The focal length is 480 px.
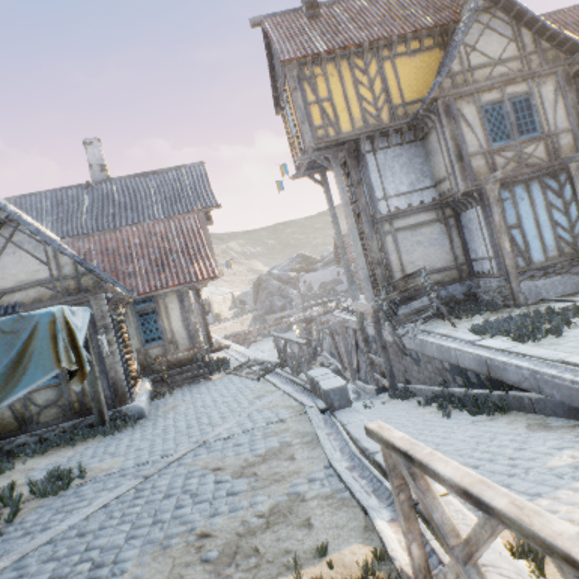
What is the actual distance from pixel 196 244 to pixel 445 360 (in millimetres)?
10908

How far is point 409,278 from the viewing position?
57.9 feet

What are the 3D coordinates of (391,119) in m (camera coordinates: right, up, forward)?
(3.59, 6.04, 17.01)

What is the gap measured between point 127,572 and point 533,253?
1479 centimetres

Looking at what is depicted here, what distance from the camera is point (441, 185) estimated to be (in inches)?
675

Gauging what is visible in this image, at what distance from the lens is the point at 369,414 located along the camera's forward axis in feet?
48.2

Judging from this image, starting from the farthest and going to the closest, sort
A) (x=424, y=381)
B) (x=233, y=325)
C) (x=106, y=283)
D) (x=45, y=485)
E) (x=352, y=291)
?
(x=233, y=325) > (x=352, y=291) > (x=424, y=381) > (x=106, y=283) > (x=45, y=485)

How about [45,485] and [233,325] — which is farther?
[233,325]

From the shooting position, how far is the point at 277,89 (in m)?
20.5

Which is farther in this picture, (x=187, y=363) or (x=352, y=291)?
(x=352, y=291)

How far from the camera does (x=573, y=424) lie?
24.2 feet

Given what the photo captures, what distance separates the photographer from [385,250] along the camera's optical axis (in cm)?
1755

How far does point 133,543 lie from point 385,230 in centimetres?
1404

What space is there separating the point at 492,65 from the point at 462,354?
9.96 m

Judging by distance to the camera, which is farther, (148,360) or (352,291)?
(352,291)

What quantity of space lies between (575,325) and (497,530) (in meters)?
10.4

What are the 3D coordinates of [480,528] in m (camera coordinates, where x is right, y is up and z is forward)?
(0.87, -1.10, 2.29)

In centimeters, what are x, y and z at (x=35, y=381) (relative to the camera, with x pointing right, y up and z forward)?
(-469, -168, 872)

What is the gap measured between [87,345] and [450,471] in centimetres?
1106

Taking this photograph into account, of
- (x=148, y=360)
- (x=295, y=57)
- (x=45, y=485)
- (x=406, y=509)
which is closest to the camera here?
(x=406, y=509)

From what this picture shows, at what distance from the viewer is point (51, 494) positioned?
26.0 feet

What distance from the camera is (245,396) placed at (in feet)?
39.5

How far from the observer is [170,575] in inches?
186
